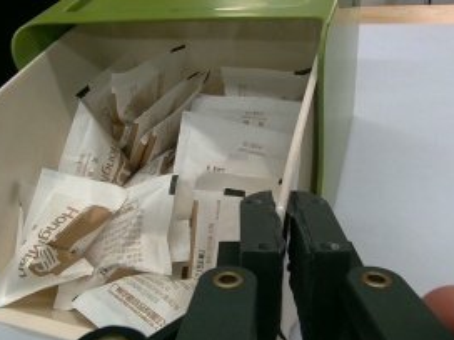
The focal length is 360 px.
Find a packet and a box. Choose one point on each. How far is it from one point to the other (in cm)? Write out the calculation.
Packet: pixel (75, 204), depth: about 16.4 cm
Box: pixel (279, 35), depth: about 18.6 cm
Gap in the image plane: about 12.7 cm
Depth gap = 18.6 - 16.4 = 2.2 cm
Distance = sqrt(gap in the image plane^2 + depth gap^2) = sqrt(12.7^2 + 2.2^2) = 12.9 cm
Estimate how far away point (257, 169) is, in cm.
16.8
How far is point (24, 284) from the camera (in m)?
0.153
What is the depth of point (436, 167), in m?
0.239
